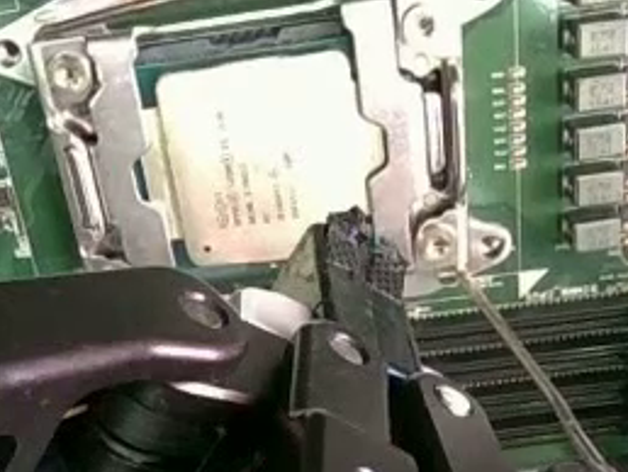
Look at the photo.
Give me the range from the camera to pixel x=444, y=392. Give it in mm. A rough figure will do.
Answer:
129 mm.
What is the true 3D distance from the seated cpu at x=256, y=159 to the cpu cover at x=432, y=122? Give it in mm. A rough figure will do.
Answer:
36 mm.
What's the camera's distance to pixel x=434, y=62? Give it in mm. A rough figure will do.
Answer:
197 mm.
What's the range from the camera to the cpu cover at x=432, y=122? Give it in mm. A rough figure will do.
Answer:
198 mm.
